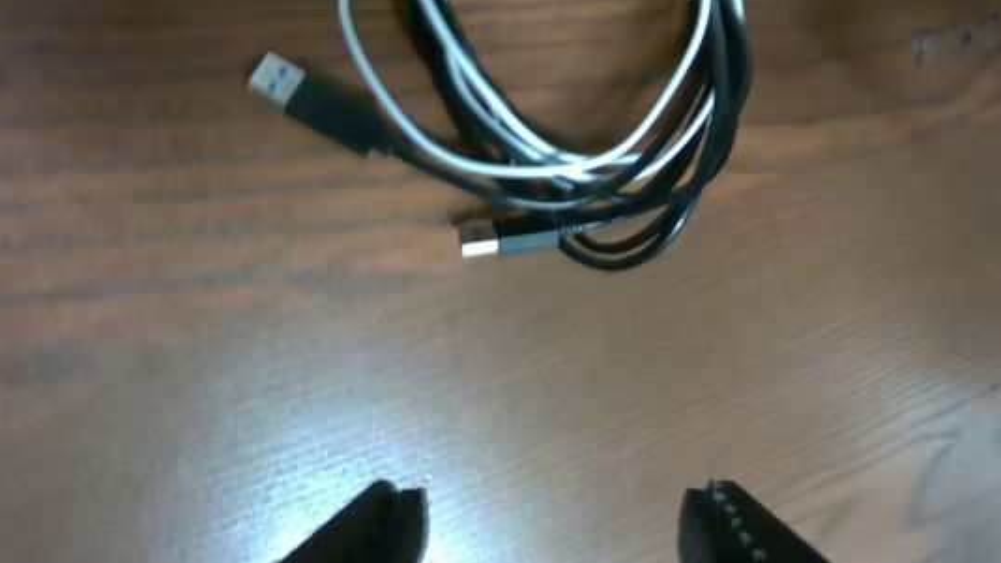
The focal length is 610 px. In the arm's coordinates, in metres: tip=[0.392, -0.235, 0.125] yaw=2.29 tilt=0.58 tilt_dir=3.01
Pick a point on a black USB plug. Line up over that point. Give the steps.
Black USB plug: at (337, 113)
Spot straight below the gripper: (386, 365)
Offset right in the image ≈ -0.016 m
Offset up in the image ≈ 0.083 m
Image right, in the arm's axes = (cos(yaw), sin(yaw)) = (cos(2.29), sin(2.29)) = (-0.659, 0.752)
Image up, in the arm's axes = (-sin(yaw), cos(yaw)) = (-0.752, -0.659)
Move = offset right × image right + offset up × image up = -0.016 × (-0.659, 0.752) + 0.083 × (-0.752, -0.659) = (-0.052, -0.067) m
Target = tip + move = (0.392, -0.235) + (-0.052, -0.067) = (0.340, -0.302) m
Length of the move = √((-0.052)² + (-0.067)²) = 0.085 m
Already lined up (within 0.02 m)? 0.085 ≥ 0.02, so no
